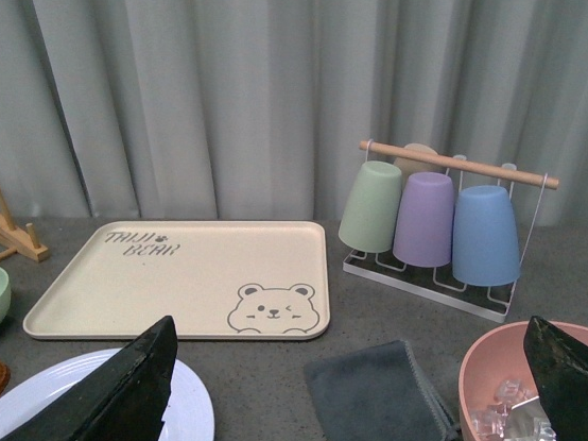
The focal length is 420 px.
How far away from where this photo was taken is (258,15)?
60.3 centimetres

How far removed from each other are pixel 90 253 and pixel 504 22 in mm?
732

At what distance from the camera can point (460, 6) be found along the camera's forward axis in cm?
61.2

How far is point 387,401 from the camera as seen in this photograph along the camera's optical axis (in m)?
0.42

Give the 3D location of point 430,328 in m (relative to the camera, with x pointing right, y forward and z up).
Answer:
(0.171, 0.521, -0.136)

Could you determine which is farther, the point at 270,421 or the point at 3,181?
the point at 3,181

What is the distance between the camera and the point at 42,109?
69.3 cm

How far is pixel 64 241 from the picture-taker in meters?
0.72

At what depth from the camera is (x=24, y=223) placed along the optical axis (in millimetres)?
777

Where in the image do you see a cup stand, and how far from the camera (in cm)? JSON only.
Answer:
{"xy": [417, 278], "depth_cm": 59.6}

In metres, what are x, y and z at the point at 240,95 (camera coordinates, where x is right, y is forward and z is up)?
(-0.083, 0.670, 0.196)

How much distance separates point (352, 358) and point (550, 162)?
0.52 metres

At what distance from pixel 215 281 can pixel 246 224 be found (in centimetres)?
16.4

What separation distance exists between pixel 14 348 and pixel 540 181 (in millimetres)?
658

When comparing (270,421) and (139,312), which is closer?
(270,421)

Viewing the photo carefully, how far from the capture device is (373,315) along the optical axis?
21.53 inches

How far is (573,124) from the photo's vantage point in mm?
668

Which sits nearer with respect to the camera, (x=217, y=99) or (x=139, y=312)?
(x=139, y=312)

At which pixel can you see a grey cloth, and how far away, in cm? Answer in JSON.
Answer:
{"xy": [377, 401], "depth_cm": 41.7}
